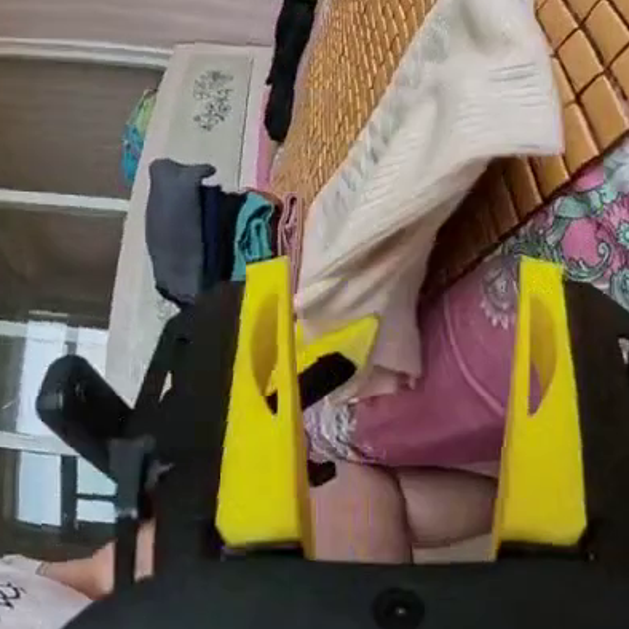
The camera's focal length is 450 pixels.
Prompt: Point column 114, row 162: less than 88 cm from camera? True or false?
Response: false

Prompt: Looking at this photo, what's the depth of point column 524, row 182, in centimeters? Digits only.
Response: 23.5

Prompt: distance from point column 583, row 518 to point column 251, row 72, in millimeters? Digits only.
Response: 2173

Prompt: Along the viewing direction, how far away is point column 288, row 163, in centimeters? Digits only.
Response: 115.2

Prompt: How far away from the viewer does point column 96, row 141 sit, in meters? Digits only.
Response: 2.169

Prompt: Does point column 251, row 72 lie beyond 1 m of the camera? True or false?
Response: true

